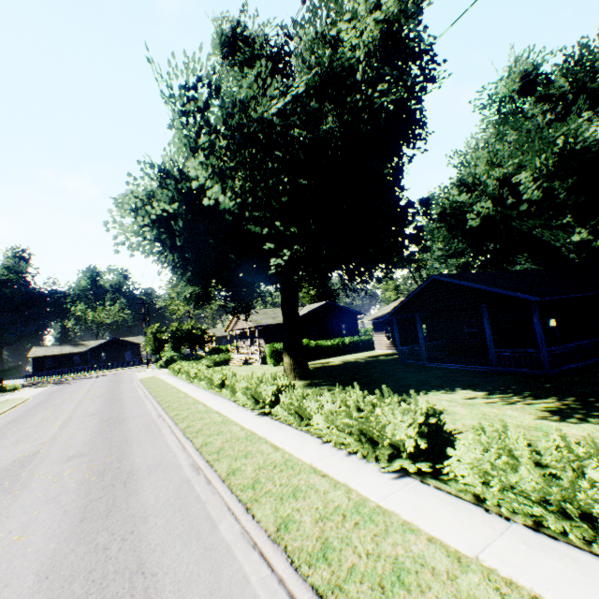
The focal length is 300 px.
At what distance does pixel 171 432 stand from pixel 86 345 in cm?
7414

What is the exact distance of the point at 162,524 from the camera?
226 inches

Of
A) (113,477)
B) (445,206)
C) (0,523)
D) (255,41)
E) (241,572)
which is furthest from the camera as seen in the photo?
(445,206)

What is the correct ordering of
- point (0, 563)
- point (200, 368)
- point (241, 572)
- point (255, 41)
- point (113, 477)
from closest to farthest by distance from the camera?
point (241, 572), point (0, 563), point (113, 477), point (255, 41), point (200, 368)

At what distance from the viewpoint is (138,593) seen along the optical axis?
165 inches

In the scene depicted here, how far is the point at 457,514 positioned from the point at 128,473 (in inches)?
323

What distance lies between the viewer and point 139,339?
7700 cm

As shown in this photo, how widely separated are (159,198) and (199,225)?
3.26 metres

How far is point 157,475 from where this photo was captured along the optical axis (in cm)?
795

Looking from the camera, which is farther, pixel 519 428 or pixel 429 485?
pixel 519 428

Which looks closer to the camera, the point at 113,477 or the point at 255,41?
the point at 113,477

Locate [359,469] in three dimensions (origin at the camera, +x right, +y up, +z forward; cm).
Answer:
(137, -386, 680)

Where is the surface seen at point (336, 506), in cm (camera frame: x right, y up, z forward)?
(68, -379, 548)

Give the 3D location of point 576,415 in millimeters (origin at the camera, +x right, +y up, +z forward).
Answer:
(8066, -3371, 8734)

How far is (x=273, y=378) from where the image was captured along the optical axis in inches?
531

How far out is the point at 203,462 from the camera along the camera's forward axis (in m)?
8.18

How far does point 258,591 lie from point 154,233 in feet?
50.6

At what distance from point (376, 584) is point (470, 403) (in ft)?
29.3

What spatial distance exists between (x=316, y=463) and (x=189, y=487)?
3.08 m

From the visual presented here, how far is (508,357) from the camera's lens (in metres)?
19.4

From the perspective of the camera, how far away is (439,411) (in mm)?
7188

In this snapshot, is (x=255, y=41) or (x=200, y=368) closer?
(x=255, y=41)

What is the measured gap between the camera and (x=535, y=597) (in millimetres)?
3359
